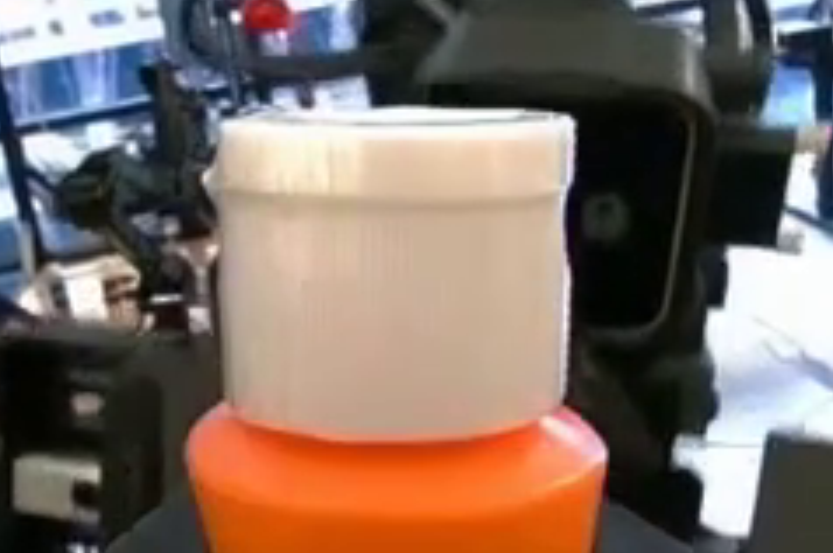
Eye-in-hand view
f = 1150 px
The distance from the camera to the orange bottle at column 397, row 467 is 8cm.
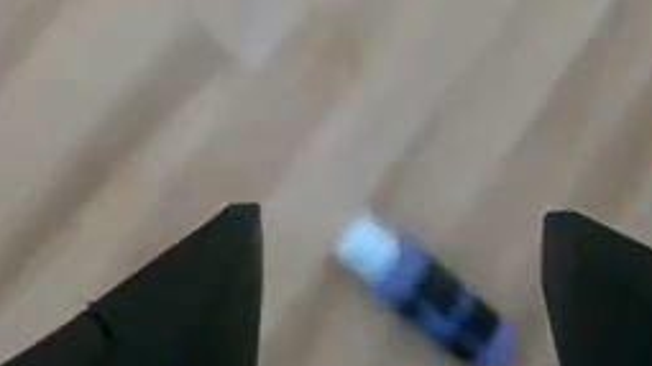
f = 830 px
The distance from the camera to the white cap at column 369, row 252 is 40cm.
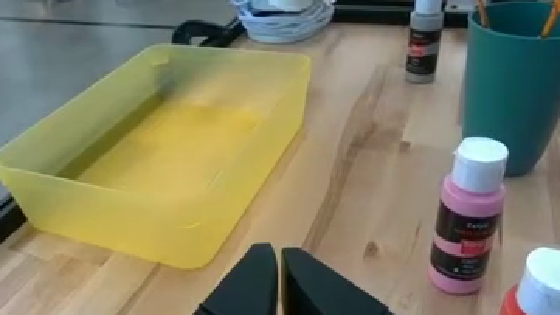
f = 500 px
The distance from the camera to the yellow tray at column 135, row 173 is 47cm.
